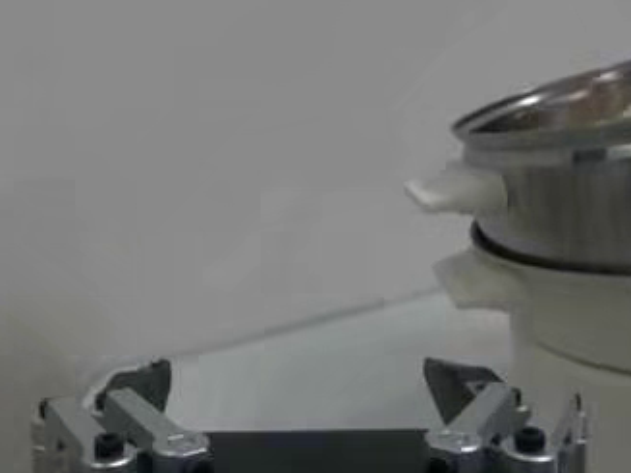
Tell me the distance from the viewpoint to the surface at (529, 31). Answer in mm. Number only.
717
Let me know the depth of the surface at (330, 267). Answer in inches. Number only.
29.9
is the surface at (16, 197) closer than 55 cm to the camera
no
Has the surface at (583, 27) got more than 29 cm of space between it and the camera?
yes
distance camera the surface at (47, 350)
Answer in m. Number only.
0.754
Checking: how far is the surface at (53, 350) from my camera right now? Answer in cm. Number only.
75.5
